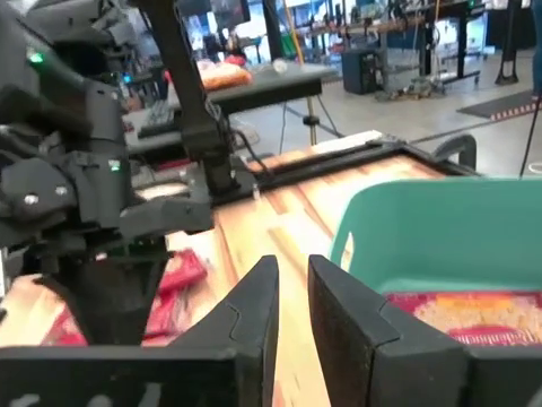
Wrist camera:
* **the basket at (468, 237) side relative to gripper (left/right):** Right.
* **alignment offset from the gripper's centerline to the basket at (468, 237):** 0.20 m to the right; 0.10 m down.
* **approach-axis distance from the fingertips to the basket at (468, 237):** 0.23 m.
